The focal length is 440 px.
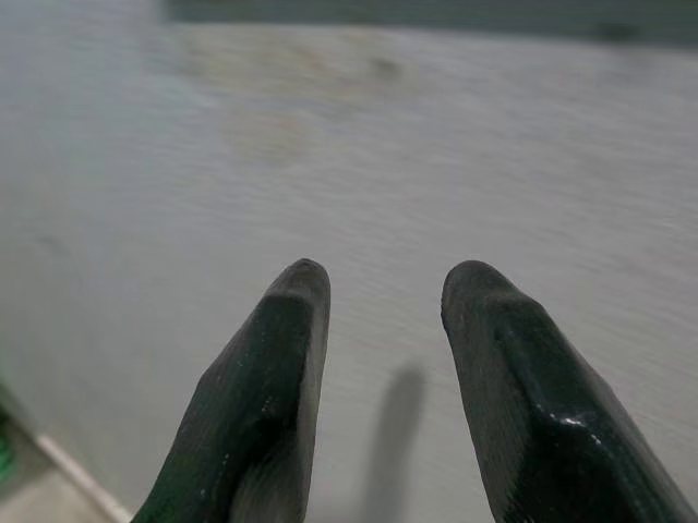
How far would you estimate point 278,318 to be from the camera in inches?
2.82

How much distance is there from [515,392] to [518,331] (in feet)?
0.036

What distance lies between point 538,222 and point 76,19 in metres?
0.191

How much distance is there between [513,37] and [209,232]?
0.140 meters

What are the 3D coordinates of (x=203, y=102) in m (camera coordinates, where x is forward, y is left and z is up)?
(0.158, 0.053, 0.055)

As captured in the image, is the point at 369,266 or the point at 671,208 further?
the point at 369,266

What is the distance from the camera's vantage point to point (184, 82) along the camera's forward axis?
0.158 metres

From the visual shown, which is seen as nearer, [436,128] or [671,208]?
[671,208]

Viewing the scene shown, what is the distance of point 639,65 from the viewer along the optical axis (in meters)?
0.086

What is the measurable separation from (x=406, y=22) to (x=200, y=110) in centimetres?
8.7

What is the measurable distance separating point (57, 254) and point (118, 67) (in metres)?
0.187

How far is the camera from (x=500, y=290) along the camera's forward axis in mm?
90

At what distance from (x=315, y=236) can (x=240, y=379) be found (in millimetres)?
97

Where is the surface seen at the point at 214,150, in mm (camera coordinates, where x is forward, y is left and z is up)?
(166, 52, 40)

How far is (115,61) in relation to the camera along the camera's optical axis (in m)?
0.174

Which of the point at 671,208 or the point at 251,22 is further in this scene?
the point at 251,22

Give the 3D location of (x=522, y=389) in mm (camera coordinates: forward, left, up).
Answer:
(62, -24, -19)

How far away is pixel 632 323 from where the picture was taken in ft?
0.358

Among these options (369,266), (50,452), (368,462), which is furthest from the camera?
(50,452)

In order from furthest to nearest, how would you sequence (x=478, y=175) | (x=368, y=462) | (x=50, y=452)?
(x=50, y=452)
(x=368, y=462)
(x=478, y=175)

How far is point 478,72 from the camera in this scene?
0.103 meters

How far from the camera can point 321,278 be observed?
9.8 cm

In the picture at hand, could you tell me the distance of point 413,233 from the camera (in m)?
0.132
